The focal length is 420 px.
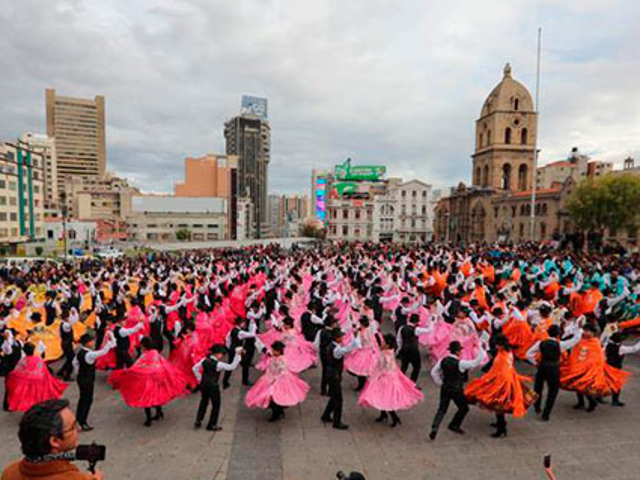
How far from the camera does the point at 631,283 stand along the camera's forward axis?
1436cm

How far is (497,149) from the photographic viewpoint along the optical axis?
6867 cm

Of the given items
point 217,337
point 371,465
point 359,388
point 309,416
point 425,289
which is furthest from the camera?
point 425,289

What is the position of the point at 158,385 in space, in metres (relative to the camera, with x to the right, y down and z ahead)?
(-2.61, 2.36, 6.56)

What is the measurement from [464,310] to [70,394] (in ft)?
27.1

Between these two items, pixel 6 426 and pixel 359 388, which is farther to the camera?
pixel 359 388

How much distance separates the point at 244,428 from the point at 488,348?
516cm

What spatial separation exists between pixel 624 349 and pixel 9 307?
1408 centimetres

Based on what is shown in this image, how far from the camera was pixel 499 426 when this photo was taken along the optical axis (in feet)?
21.0

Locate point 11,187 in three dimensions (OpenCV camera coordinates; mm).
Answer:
(-40971, -6957, 53764)

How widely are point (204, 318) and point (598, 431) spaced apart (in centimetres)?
791

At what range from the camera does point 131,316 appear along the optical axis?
10.0 metres

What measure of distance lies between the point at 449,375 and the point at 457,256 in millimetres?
19004

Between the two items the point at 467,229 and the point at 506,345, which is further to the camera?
the point at 467,229

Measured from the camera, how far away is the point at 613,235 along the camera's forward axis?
140 ft

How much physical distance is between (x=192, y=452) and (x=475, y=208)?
219 feet

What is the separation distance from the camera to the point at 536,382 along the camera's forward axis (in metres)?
7.19

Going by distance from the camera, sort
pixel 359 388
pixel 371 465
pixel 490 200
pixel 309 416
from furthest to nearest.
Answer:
1. pixel 490 200
2. pixel 359 388
3. pixel 309 416
4. pixel 371 465

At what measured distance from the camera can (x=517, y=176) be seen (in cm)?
7000

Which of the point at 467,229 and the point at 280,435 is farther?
the point at 467,229

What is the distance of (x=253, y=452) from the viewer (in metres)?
5.86

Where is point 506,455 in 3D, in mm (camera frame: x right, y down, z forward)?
(2556, 2973, 5874)

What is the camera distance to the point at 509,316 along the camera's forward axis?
10027 millimetres
